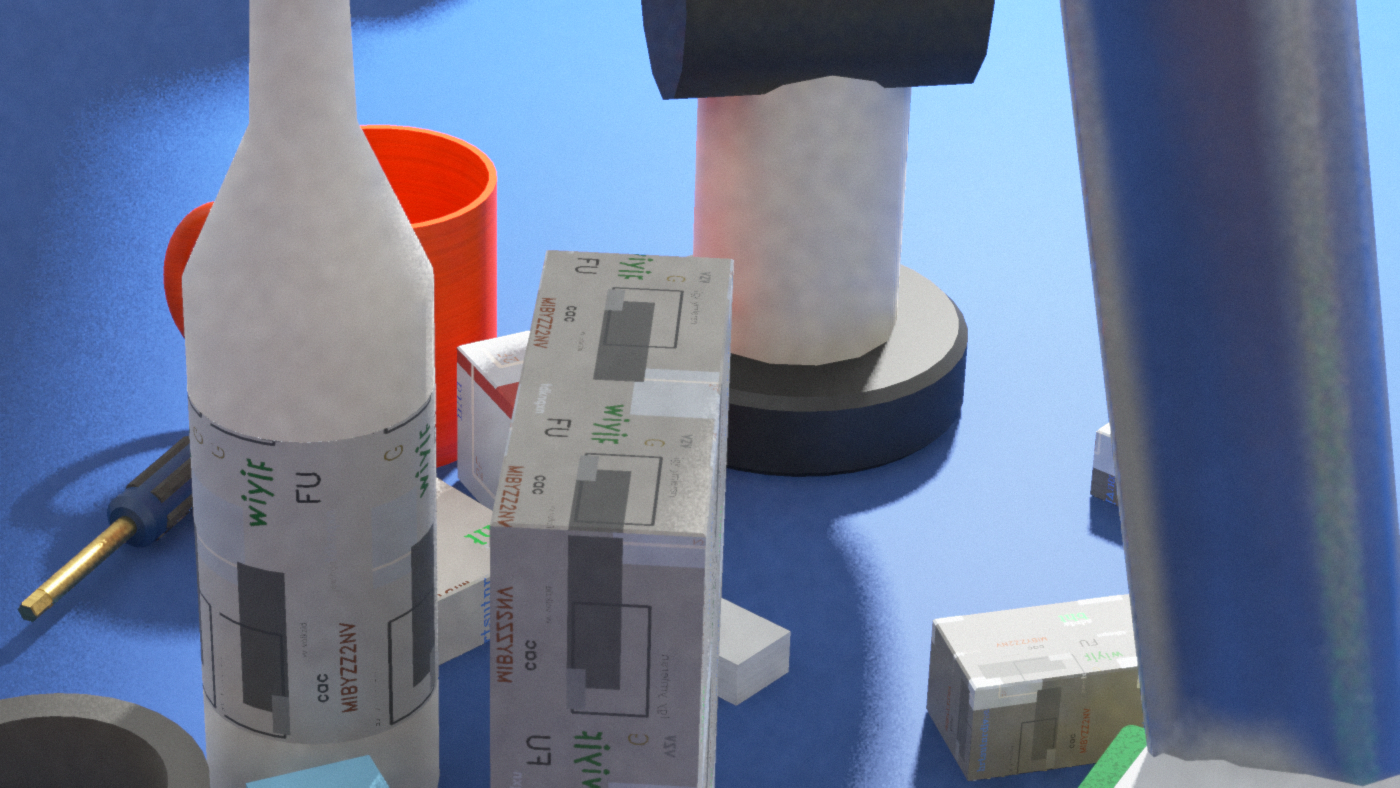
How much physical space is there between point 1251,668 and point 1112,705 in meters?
0.285

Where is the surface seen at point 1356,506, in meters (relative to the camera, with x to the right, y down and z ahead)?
(0.162, 0.028, 0.851)

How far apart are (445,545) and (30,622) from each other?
149 millimetres

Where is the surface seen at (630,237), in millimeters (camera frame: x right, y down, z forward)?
(-30, -67, 1486)

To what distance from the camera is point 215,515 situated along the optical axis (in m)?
1.057

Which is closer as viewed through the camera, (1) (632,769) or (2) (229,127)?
(1) (632,769)

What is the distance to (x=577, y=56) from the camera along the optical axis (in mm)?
1651

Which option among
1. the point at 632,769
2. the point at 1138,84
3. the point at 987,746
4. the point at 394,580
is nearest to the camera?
the point at 1138,84

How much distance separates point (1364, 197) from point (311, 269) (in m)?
0.327

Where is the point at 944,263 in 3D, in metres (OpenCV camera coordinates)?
(0.104, -0.056, 1.473)

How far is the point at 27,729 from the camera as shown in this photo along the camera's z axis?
1.081 m

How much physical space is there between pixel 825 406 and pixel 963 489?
2.48 inches

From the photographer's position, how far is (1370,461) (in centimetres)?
85.1

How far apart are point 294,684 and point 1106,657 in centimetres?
27.1

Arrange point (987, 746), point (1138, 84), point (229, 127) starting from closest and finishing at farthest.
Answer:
point (1138, 84) → point (987, 746) → point (229, 127)

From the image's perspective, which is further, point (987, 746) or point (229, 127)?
point (229, 127)

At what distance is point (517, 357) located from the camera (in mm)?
1270

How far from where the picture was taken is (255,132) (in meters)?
1.012

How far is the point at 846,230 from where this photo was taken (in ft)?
4.248

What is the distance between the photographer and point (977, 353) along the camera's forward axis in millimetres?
1404

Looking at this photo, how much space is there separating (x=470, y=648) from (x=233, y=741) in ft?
0.424

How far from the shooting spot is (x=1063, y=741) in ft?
3.762

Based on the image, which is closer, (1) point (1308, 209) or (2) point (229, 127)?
(1) point (1308, 209)
